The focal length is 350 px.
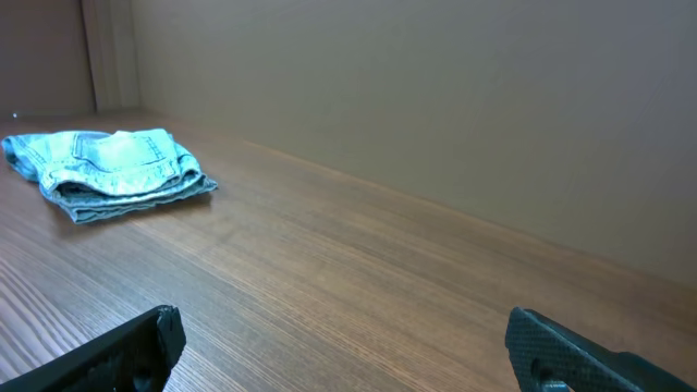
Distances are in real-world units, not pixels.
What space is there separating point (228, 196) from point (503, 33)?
477 mm

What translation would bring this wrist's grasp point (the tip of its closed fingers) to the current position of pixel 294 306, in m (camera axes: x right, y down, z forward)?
(-0.052, 0.080, 0.267)

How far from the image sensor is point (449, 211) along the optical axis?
618 mm

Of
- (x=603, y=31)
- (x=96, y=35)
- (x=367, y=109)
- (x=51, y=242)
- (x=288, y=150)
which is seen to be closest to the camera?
(x=51, y=242)

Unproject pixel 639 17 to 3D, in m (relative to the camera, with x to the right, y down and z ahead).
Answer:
(0.358, -0.215, 0.426)

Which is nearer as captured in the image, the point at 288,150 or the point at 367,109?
the point at 367,109

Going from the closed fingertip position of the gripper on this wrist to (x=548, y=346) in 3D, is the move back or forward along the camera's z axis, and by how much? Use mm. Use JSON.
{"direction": "back", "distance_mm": 17}

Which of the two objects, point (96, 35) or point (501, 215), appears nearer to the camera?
point (501, 215)

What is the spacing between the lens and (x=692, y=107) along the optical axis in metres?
0.431

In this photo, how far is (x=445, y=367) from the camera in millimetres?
318

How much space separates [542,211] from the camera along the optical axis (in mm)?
557

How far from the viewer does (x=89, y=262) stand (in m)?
0.378

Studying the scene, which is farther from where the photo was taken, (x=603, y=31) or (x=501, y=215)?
(x=501, y=215)

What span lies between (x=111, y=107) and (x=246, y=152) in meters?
0.453

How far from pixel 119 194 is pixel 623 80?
2.208 feet

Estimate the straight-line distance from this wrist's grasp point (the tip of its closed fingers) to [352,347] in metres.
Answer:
0.253

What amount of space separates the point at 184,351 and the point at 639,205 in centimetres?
59.5

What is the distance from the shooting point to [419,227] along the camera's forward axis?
1.816ft

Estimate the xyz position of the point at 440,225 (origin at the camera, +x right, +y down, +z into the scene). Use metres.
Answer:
(0.153, 0.050, 0.567)

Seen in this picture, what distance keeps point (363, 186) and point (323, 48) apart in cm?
26.4

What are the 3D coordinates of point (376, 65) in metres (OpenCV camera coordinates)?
(0.054, -0.223, 0.609)

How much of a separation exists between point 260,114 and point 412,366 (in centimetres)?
61.5

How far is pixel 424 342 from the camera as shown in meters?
0.341

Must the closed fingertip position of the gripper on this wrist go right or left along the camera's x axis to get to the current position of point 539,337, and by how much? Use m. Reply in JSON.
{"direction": "right", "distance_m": 0.045}

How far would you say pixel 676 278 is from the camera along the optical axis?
50.0cm

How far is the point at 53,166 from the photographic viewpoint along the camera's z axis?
0.447m

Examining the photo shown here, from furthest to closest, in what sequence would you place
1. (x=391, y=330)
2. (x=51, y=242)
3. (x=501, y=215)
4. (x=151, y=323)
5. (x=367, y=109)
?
(x=367, y=109) > (x=501, y=215) > (x=51, y=242) > (x=391, y=330) > (x=151, y=323)
